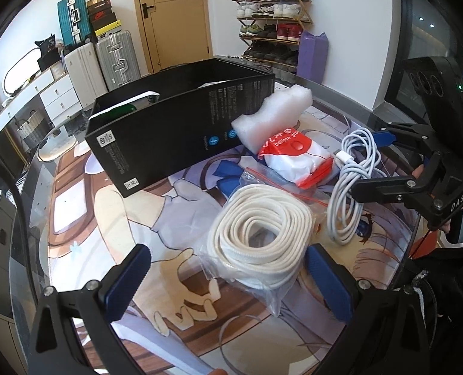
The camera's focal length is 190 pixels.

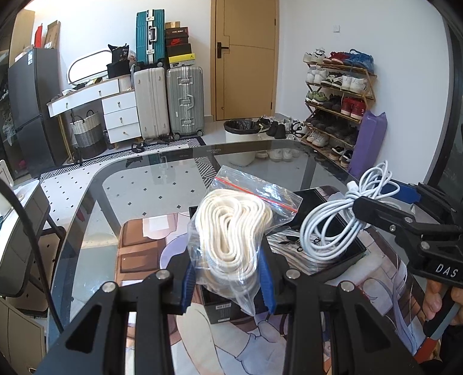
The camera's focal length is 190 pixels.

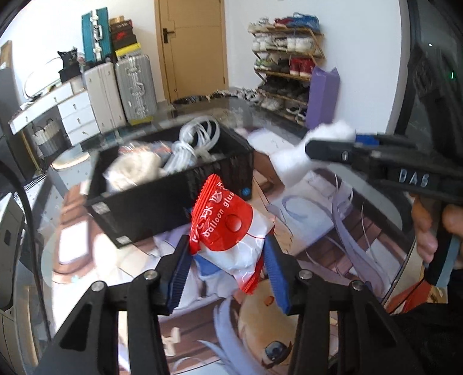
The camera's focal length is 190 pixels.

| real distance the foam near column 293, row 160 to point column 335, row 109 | 155.1 centimetres |
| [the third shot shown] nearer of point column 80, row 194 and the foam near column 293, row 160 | The foam near column 293, row 160 |
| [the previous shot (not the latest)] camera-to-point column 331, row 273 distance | 15.4 centimetres |
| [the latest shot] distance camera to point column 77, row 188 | 27.1 centimetres |
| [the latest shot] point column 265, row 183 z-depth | 26.6 centimetres |
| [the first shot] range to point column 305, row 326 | 8.5 centimetres |
